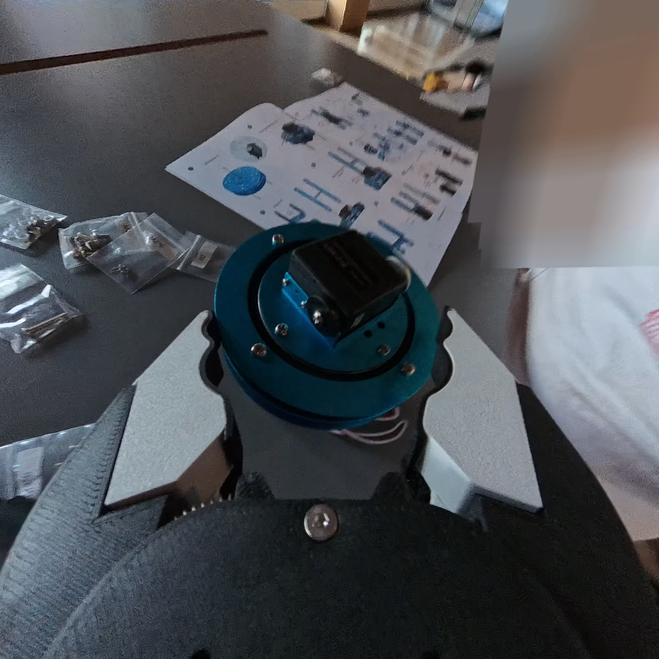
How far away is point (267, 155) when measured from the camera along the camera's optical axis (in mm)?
312

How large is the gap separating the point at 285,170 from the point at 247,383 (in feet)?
0.899

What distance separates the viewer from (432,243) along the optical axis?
0.310 meters

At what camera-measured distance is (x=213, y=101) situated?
36.2 cm

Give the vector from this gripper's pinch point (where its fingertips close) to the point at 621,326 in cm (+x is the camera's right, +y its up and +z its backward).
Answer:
(23.5, -1.2, -6.9)

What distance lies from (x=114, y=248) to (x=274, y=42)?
0.582 meters

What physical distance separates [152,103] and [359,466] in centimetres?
44.9

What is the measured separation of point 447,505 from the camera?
66mm

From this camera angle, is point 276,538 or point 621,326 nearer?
point 276,538

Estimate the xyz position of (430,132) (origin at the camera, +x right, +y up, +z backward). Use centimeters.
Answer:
(17.7, 34.4, -48.3)

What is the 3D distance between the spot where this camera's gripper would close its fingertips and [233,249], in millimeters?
137

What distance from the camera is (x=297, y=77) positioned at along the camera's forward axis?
0.465 m

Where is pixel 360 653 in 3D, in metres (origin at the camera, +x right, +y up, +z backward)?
(0.004, -0.043, -0.037)

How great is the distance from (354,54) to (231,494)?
82.8cm

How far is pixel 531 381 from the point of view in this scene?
269 mm

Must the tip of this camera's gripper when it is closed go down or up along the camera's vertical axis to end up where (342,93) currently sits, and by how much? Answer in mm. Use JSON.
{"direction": "up", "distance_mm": 391}

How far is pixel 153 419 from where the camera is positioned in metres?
0.074

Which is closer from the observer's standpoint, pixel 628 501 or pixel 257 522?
pixel 257 522

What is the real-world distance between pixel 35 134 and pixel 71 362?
249mm

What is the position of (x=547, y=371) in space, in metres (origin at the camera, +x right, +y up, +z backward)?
(0.204, -0.039, -0.259)

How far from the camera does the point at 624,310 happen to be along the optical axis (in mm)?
222

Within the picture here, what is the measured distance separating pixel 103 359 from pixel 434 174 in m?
0.447

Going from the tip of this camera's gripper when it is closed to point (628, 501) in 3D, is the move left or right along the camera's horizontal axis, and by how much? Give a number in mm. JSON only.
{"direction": "right", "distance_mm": 245}

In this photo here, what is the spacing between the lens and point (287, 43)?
0.538 m

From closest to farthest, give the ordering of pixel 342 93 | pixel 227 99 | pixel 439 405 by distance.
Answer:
pixel 439 405 → pixel 227 99 → pixel 342 93

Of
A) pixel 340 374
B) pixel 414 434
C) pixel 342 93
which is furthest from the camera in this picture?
pixel 342 93

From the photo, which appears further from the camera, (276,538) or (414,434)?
(414,434)
